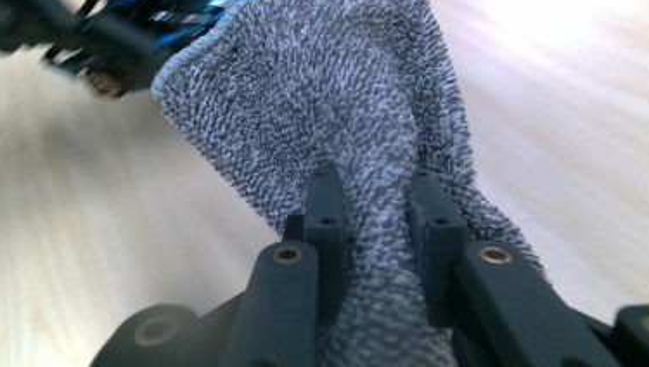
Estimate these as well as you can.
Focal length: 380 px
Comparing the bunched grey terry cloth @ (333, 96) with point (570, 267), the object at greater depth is point (570, 267).
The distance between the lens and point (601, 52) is 8 inches.
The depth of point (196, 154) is 9 inches.
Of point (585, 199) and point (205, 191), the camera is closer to point (585, 199).
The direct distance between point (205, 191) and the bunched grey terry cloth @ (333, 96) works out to 5 inches.
